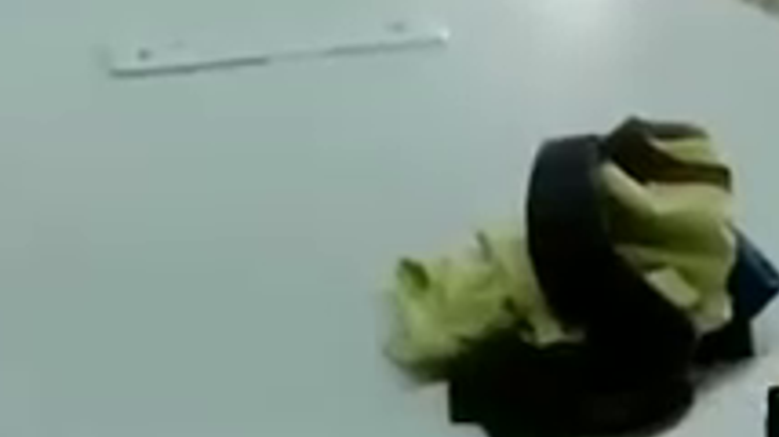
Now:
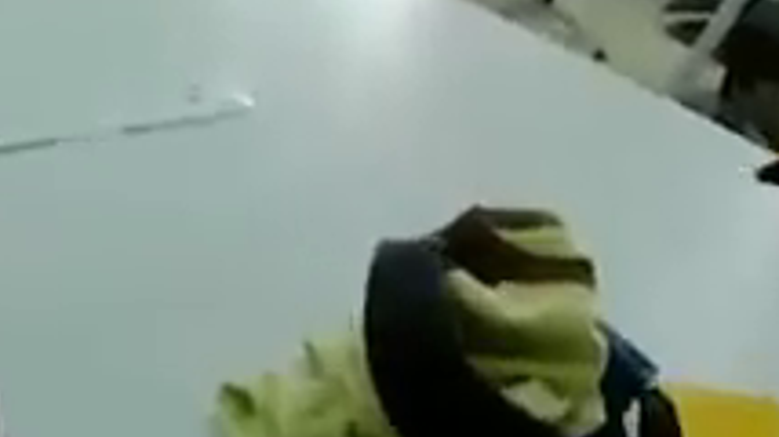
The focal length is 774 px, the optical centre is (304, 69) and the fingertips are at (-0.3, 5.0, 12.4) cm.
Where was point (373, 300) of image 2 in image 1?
[534, 190]
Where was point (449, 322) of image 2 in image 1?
[599, 213]
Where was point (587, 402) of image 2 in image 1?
[715, 297]
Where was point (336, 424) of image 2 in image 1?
[496, 297]
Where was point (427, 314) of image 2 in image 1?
[582, 206]
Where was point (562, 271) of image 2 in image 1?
[702, 174]
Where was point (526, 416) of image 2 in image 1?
[660, 300]
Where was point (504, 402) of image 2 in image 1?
[643, 285]
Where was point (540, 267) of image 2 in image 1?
[684, 170]
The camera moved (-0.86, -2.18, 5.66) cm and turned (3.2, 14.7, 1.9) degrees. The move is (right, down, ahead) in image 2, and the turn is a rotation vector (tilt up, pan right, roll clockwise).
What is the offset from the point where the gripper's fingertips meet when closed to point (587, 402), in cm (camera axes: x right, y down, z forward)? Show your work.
Same point in image 1: (715, 297)
Lens distortion: too large to triangulate
Depth by eye ~ 29.8 cm
Right of the camera ~ 12.3 cm
Down from the camera ~ 14.5 cm
From the fingertips = (right, down, depth) - fingertips = (12.3, 14.5, 29.8) - (-0.3, 5.0, 12.4) = (12.6, 9.5, 17.4) cm
Is that point where the fingertips would close? no
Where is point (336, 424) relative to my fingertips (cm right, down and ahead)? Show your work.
Same point in image 1: (496, 297)
Lens distortion: too large to triangulate
Depth by eye ~ 31.3 cm
Right of the camera ~ 1.4 cm
Down from the camera ~ 15.5 cm
From the fingertips = (right, down, depth) - fingertips = (1.4, 15.5, 31.3) - (-0.3, 5.0, 12.4) = (1.7, 10.5, 18.9) cm
Is that point where the fingertips would close? no
